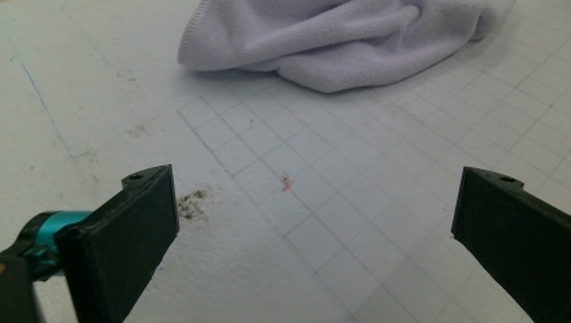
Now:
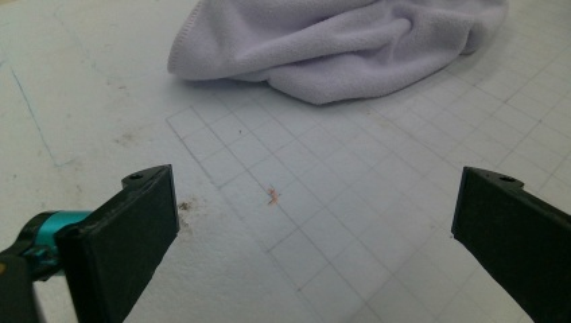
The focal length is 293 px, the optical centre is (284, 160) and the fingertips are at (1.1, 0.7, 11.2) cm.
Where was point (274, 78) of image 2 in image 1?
[283, 68]
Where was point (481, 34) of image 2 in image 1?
[490, 19]
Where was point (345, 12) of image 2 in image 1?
[354, 0]
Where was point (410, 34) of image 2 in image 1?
[418, 21]
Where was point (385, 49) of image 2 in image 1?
[394, 36]
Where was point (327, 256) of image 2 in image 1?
[343, 240]
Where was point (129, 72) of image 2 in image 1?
[139, 64]
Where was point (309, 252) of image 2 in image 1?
[324, 236]
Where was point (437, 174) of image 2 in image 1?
[448, 159]
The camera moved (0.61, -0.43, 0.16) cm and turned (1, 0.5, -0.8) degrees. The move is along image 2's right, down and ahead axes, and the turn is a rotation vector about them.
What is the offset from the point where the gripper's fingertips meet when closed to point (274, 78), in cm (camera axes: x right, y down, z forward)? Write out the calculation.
Match in image 1: (283, 68)
Lens distortion: small
Without the rotation = (283, 68) rotated by (-1, -0.5, 0.8) degrees = (282, 74)
Parallax in x = 282 - 274 = 8 px, too small to triangulate
Depth ~ 21.2 cm
Right of the camera = (x - centre x) * depth / focal length = (274 - 284) * 21.2 / 293 = -0.7 cm
Down from the camera = (y - centre y) * depth / focal length = (78 - 160) * 21.2 / 293 = -5.9 cm
From the fingertips = (right, down, depth) - fingertips = (-0.7, -5.9, 21.2) - (1.1, 0.7, 11.2) = (-1.8, -6.6, 10.0) cm
Between the fingers? no
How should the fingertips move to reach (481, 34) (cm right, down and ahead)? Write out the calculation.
Match in image 1: (490, 19)
Lens distortion: small
Without the rotation = (490, 19) rotated by (-1, -0.5, 0.8) degrees = (486, 29)
Parallax in x = 486 - 481 = 5 px, too small to triangulate
Depth ~ 23.5 cm
Right of the camera ~ 16.1 cm
Down from the camera ~ -10.3 cm
From the fingertips = (right, down, depth) - fingertips = (16.1, -10.3, 23.5) - (1.1, 0.7, 11.2) = (15.0, -11.0, 12.3) cm
Between the fingers? no
